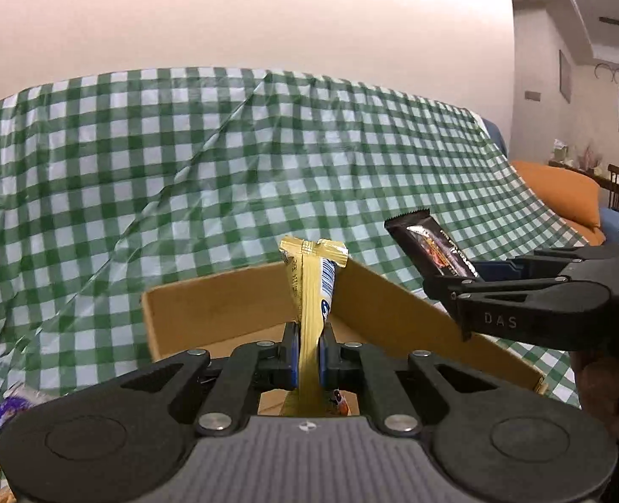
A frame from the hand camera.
what is distance of the yellow snack packet at column 312, row 292 to the camera
Reply in plain English.

From the lens, the yellow snack packet at column 312, row 292 is about 14.0 cm away.

Tell me: the spot at column 95, row 224 or the spot at column 294, row 30, which is nearer the camera? Reply in plain English.

Looking at the spot at column 95, row 224 and the spot at column 294, row 30, the camera sits closer to the spot at column 95, row 224.

Based on this photo, what's the distance between the spot at column 561, row 186 and the yellow snack packet at column 312, row 292? Reply in plain English.

The distance separating the spot at column 561, row 186 and the yellow snack packet at column 312, row 292 is roughly 133.8 cm.

Between the spot at column 410, row 68 and the spot at column 93, row 336, which is at greater depth? Reply in plain English.

Looking at the spot at column 410, row 68 and the spot at column 93, row 336, the one further back is the spot at column 410, row 68.

Quick one: depth of the spot at column 561, row 186? Reply in plain English.

The distance between the camera and the spot at column 561, row 186 comes out to 95.8 cm.

distance from the spot at column 95, row 224 to the spot at column 337, row 41? Reply in plain English.

As the crow flies, the spot at column 95, row 224 to the spot at column 337, row 41 is 84.3 cm.

